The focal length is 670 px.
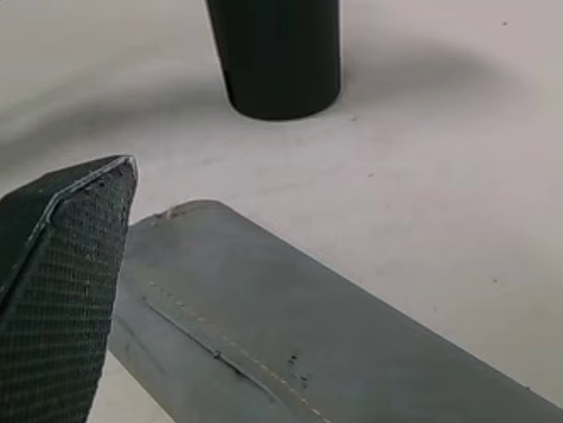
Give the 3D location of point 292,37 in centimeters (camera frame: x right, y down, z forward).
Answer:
(0.6, -8.6, 32.1)

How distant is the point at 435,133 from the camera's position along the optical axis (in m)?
0.32

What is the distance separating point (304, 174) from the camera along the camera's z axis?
29.7 centimetres

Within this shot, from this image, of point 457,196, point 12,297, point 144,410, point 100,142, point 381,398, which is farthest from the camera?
point 100,142

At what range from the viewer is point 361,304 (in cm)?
17.9

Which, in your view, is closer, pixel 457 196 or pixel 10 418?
pixel 10 418

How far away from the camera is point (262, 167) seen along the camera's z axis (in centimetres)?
30.4

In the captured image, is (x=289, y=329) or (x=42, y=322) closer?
(x=42, y=322)

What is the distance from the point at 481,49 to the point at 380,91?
0.271 feet

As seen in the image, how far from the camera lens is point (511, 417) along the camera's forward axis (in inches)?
5.62

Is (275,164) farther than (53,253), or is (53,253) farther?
(275,164)

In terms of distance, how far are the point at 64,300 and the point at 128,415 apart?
0.13 m

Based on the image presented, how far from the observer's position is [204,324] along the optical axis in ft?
0.58

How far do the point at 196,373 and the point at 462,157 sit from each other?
17.2 centimetres

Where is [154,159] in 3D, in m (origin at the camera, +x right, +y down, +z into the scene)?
(-0.061, -0.026, 0.322)

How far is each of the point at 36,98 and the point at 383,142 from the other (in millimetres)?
212

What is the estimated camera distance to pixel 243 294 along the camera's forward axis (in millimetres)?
186

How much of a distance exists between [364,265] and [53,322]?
175 millimetres

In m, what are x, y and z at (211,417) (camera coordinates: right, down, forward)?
(-0.017, 0.050, 0.171)

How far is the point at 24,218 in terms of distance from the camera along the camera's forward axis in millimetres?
74

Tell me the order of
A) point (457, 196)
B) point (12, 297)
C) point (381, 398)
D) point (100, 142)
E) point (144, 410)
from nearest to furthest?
point (12, 297) → point (381, 398) → point (144, 410) → point (457, 196) → point (100, 142)

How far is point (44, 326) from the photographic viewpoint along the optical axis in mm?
71

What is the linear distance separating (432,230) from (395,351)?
0.10 meters
